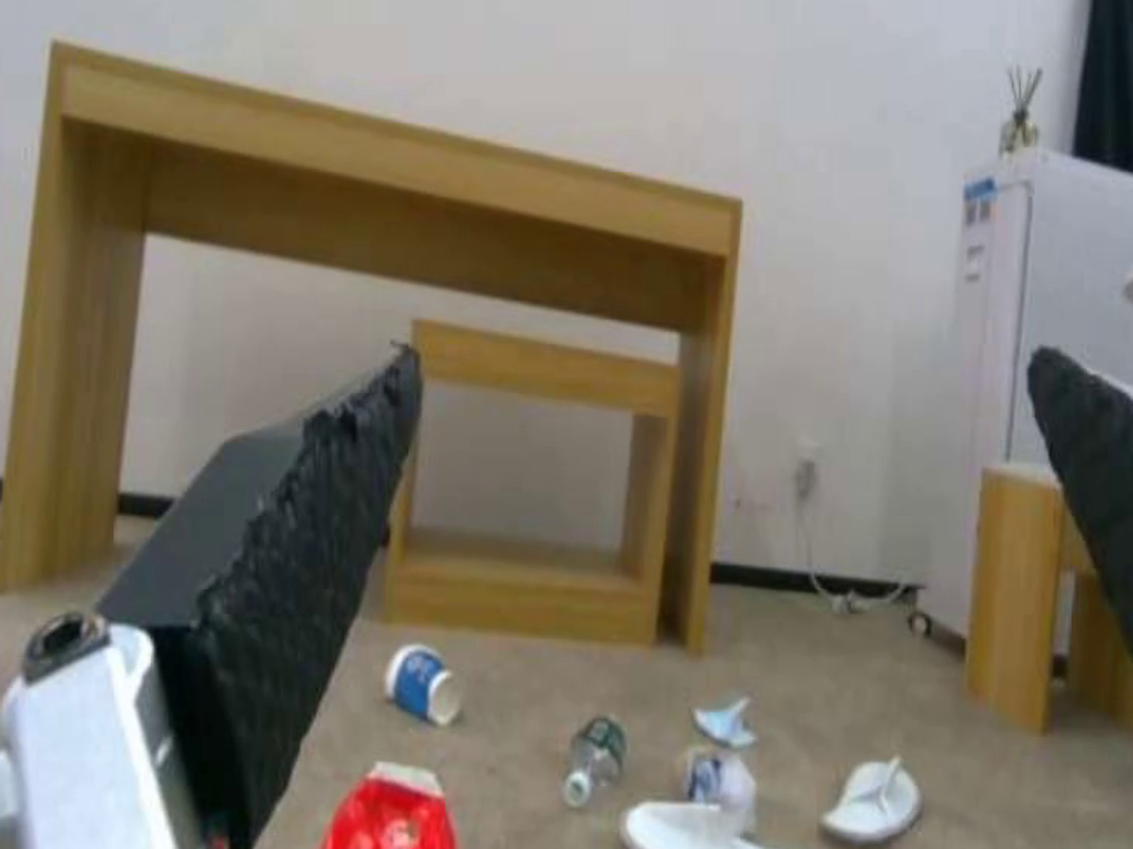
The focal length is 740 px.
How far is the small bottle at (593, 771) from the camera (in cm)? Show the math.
Actual size ≈ 12.7 cm
Edge pixels: (587, 803), (604, 716)
Size in pixels = √((604 - 587)² + (803 - 716)²) = 89 px
Distance from the camera = focal length · actual size / size in pixels = 740 · 12.7 / 89 = 105.6 cm
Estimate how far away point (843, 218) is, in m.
2.517
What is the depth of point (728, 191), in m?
2.415
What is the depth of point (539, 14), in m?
2.271
